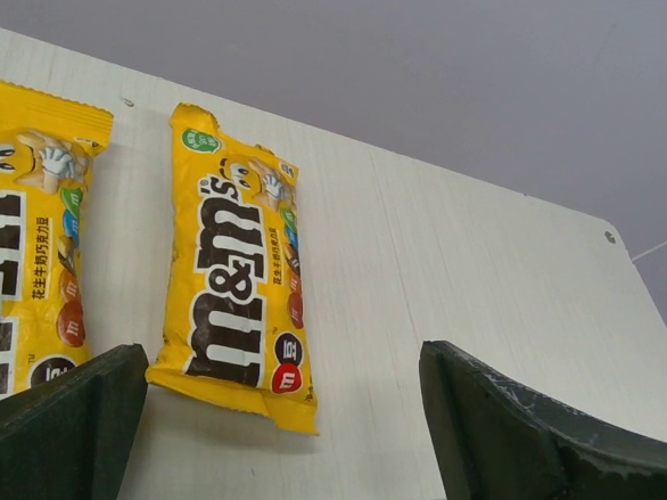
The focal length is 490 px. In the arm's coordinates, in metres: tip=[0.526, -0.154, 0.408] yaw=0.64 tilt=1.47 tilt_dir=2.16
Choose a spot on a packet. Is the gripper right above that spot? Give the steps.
Packet: pixel (233, 355)
Spot straight below the gripper: (262, 372)
Error right in the picture ≈ -0.010 m
Error up in the picture ≈ 0.003 m
Picture right, in the arm's axes = (cos(yaw), sin(yaw)) = (cos(0.64), sin(0.64)) = (0.802, 0.597)
Picture up, in the arm's axes = (-sin(yaw), cos(yaw)) = (-0.597, 0.802)
Move = error right × picture right + error up × picture up = -0.010 × (0.802, 0.597) + 0.003 × (-0.597, 0.802) = (-0.010, -0.004) m
Target = tip + move = (0.526, -0.154) + (-0.010, -0.004) = (0.516, -0.158) m
Length of the move = √((-0.010)² + (-0.004)²) = 0.011 m
Lined up (within 0.02 m)? 0.011 < 0.02, so yes
